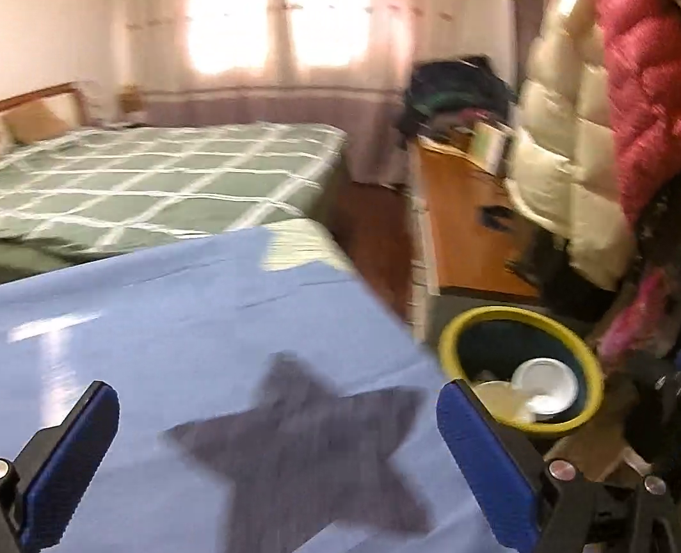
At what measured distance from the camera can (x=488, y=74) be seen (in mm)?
2301

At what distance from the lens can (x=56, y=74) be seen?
86.64 inches

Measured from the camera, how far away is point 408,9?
2.514m

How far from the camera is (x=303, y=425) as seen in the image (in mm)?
316

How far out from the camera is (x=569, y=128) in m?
0.485

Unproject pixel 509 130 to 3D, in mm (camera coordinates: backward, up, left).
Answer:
(-1847, 756, -920)

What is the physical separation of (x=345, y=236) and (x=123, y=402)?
221.6cm

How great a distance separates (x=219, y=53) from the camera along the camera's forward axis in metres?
2.837

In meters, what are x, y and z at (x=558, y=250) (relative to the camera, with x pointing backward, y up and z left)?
(-0.630, 0.046, -0.396)

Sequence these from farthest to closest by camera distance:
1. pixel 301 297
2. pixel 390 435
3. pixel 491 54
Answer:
pixel 491 54
pixel 301 297
pixel 390 435

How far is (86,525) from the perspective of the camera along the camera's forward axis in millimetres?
202

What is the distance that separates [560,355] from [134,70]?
384.7 cm

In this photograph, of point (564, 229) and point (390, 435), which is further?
point (564, 229)

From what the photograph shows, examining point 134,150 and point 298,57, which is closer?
point 134,150

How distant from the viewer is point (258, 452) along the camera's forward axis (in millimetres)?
289

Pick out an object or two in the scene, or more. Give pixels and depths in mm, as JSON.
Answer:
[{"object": "green checked bed", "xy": [123, 178], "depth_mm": 1492}, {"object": "wooden desk", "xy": [463, 216], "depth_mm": 1231}, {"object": "paper cup", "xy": [501, 399], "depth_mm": 442}, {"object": "bin", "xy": [520, 313], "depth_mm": 562}, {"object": "blue table", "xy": [181, 319], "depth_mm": 420}]

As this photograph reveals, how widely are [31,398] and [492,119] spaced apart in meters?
2.347

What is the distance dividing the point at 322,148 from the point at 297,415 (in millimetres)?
1738
